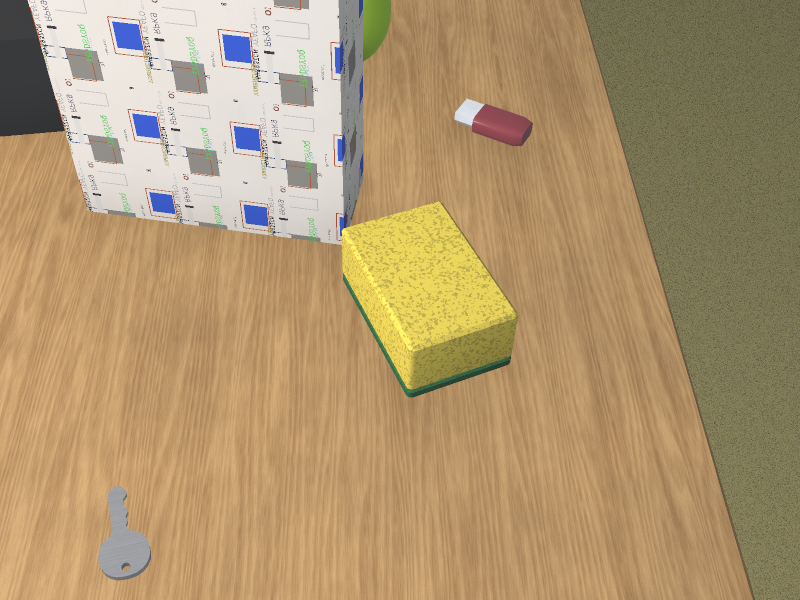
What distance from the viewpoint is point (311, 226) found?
576 mm

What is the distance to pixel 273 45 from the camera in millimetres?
487

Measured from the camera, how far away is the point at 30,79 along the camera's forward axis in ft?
2.021

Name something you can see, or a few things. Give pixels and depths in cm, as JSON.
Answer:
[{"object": "sponge", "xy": [427, 298], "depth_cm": 50.2}]

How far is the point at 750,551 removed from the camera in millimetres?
1448

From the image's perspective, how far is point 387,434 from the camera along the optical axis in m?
0.495

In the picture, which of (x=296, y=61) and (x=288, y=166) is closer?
(x=296, y=61)

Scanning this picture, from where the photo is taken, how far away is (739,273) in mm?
1829

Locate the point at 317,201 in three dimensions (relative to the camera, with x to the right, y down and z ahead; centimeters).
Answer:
(-4.7, -5.6, 56.0)

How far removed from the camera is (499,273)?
0.572 m

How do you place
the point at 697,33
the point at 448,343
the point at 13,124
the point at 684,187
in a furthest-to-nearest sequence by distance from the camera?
the point at 697,33
the point at 684,187
the point at 13,124
the point at 448,343

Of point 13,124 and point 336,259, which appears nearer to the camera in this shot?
point 336,259

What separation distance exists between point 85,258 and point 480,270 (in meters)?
0.231

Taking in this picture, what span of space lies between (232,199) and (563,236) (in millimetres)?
197

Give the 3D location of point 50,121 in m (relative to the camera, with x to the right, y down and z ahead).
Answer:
(-0.227, -0.116, 0.641)

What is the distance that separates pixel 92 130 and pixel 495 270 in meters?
0.240

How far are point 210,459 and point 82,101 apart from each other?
208 millimetres

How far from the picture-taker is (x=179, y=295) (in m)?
0.554
